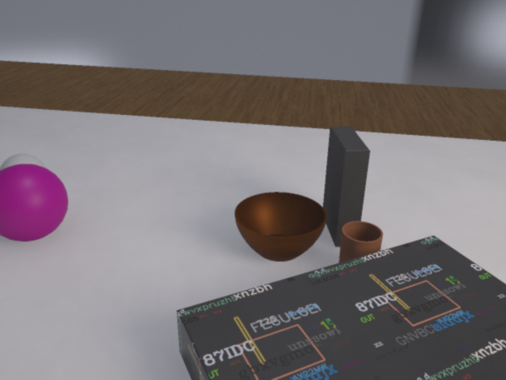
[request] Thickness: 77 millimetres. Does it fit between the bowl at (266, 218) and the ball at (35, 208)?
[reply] Yep.
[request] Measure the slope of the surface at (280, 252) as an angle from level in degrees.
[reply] 62
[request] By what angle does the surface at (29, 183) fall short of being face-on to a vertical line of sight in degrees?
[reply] 39
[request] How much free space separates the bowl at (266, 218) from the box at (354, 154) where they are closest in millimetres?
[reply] 11
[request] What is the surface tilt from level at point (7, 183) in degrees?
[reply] 35
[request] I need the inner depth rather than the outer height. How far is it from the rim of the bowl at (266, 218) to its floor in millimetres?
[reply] 35
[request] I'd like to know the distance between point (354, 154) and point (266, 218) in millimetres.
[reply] 108
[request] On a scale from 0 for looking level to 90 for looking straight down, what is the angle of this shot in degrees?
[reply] 27
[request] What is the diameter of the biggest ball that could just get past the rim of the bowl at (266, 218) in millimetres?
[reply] 77
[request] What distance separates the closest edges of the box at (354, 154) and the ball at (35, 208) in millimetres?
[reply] 243
